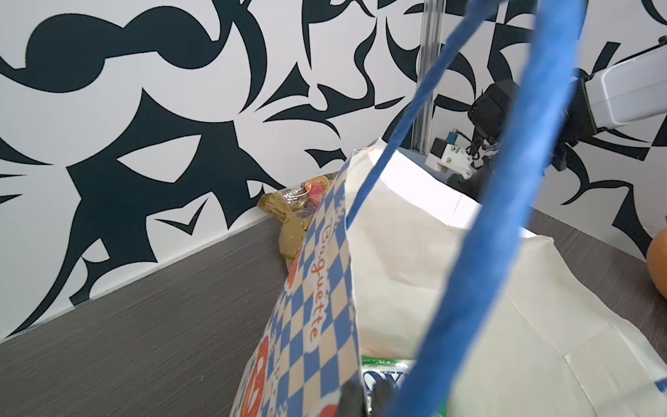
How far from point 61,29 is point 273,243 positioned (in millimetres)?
377

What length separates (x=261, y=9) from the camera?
0.556 metres

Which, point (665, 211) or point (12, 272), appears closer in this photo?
point (12, 272)

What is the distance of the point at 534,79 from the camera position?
0.052 meters

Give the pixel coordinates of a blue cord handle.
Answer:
(474, 284)

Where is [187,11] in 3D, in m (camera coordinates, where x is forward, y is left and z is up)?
(0.497, 0.198, 0.254)

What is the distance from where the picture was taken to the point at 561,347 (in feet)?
0.839

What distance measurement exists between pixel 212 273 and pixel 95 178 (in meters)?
0.201

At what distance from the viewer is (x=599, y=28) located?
536 millimetres

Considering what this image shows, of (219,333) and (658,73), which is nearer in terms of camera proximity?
(658,73)

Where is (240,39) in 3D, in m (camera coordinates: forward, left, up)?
(0.555, 0.142, 0.247)

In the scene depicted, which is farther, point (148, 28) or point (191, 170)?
point (191, 170)

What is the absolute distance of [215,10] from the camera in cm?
51.7

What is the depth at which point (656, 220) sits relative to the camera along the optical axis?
1.839 ft

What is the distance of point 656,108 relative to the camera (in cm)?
29.7

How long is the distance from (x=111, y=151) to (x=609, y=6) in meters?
0.784

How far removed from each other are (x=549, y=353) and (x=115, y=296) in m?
0.563

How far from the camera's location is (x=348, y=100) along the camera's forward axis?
0.738 metres
